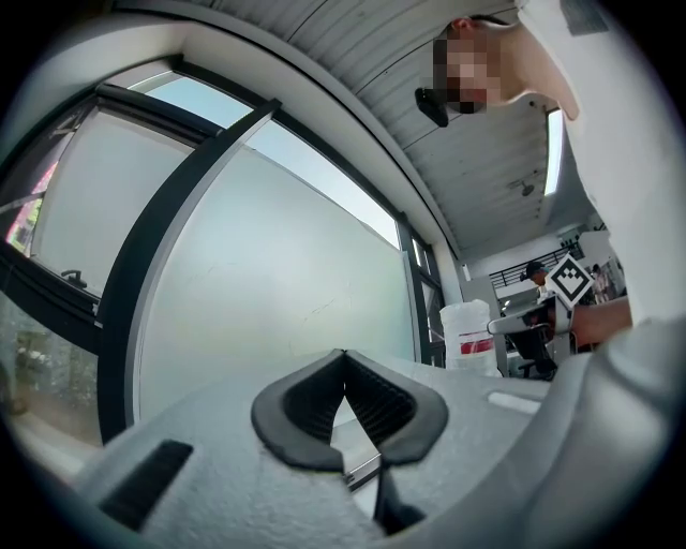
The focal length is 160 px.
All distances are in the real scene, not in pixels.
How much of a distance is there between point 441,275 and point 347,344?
2094mm

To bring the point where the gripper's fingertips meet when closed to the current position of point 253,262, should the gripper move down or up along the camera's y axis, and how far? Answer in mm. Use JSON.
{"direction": "up", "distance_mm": 86}

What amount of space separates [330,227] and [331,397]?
899 mm

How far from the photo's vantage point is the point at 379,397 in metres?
0.071

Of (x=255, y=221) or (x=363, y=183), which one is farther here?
(x=363, y=183)

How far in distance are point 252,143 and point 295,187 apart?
35.5 centimetres

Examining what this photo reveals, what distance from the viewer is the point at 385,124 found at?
3.876ft

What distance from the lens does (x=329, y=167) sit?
111.8 centimetres

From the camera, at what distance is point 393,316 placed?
116.9 cm

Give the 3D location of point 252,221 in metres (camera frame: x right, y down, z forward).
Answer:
(-0.366, -0.201, 0.595)

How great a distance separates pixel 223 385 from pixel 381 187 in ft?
5.867

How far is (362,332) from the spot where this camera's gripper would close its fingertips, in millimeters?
839

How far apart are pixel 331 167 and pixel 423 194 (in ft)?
3.726

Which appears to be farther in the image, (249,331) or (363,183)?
(363,183)

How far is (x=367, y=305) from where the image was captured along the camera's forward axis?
3.194ft

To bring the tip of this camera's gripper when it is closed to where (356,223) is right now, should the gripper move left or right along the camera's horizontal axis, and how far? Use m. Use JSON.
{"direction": "right", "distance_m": 0.094}

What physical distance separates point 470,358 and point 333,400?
88.9 cm

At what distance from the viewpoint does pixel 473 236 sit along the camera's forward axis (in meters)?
2.669

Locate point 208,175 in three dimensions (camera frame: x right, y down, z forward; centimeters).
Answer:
(-46.7, -33.4, 41.9)

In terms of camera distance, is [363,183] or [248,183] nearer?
[248,183]

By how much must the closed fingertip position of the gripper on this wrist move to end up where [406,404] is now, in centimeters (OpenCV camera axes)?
(2.0, 0.5, -5.4)

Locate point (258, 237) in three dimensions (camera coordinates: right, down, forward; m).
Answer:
(-0.335, -0.134, 0.602)

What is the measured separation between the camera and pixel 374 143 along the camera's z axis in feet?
3.473

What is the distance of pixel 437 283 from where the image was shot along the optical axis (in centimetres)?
212.4

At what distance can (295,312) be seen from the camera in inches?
24.99

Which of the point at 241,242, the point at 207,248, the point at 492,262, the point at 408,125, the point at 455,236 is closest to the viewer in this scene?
the point at 207,248

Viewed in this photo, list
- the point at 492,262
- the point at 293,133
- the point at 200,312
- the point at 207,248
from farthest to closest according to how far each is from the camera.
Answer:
the point at 492,262
the point at 293,133
the point at 207,248
the point at 200,312
